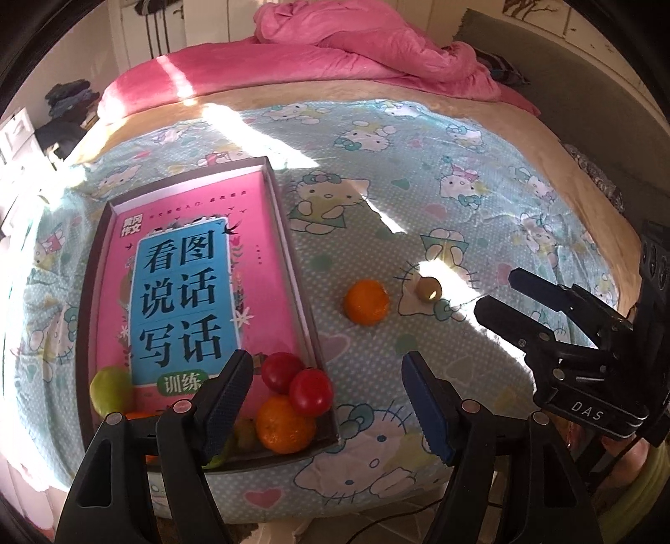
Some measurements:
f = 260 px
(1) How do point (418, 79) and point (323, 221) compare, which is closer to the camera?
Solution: point (323, 221)
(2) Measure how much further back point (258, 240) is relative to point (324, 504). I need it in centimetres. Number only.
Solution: 9
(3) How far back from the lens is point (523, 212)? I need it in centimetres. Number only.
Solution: 34
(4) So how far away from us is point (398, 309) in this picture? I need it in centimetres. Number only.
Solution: 24
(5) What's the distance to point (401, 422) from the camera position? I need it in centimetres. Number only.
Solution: 19
